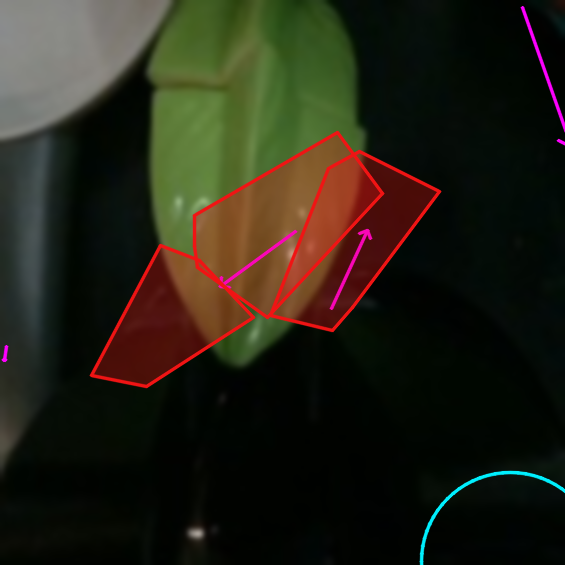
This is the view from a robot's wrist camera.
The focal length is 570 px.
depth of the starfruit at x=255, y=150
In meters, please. 0.097 m
